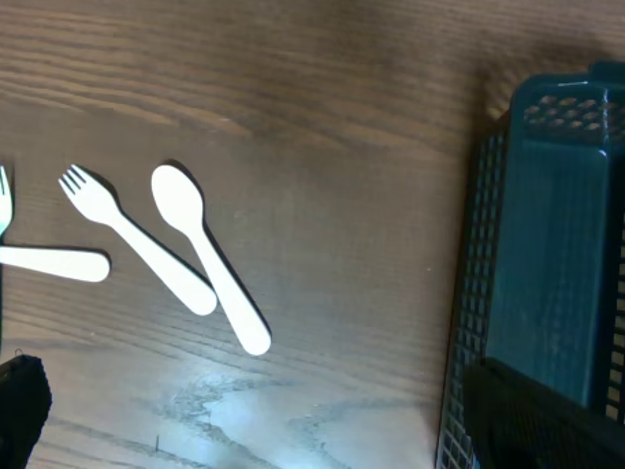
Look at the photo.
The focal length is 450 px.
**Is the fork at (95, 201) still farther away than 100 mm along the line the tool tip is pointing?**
yes

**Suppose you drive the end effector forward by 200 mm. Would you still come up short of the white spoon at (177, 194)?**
yes

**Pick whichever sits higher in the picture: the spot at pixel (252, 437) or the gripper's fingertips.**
the gripper's fingertips

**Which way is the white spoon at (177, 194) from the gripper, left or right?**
left

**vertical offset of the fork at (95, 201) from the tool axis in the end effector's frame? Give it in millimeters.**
down: 65

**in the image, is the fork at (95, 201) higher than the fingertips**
yes

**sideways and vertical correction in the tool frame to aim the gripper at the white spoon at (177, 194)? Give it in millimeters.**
left: 55, down: 59

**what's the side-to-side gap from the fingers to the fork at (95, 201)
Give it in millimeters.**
left: 120

